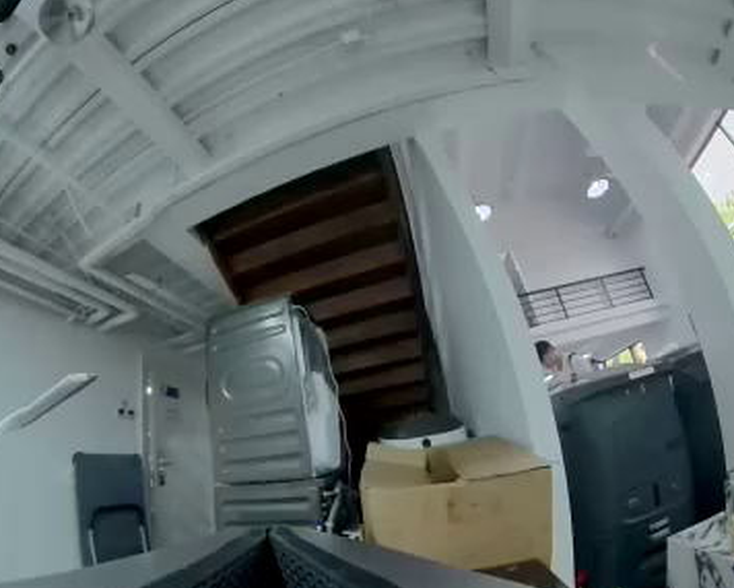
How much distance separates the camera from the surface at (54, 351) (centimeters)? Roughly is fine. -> About 150 cm from the camera.
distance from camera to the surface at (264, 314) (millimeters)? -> 1374 mm or so.
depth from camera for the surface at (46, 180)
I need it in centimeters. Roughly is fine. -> Its depth is about 120 cm.
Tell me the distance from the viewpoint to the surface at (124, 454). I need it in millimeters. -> Roughly 1640 mm from the viewpoint.
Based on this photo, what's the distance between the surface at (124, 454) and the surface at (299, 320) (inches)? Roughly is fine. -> Somewhere around 72 in.
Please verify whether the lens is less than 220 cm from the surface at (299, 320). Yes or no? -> Yes
